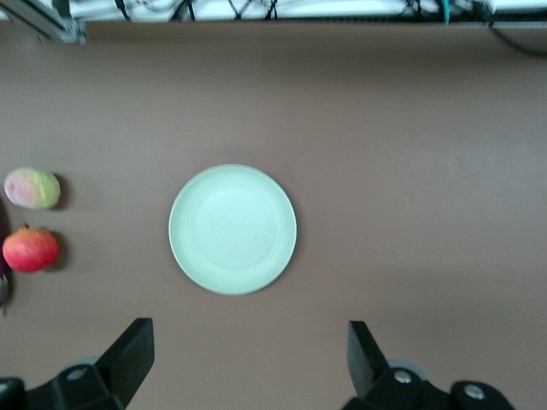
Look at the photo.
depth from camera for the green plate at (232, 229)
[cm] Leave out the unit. 59.9
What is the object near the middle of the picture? It is a round, pale green plate.
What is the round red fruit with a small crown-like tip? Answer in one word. Pomegranate
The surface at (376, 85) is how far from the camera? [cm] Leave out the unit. 59.0
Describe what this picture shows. A plain brownish surface holds a pale green plate, with a few pieces of produce at the left edge and two black gripper fingers at the bottom.
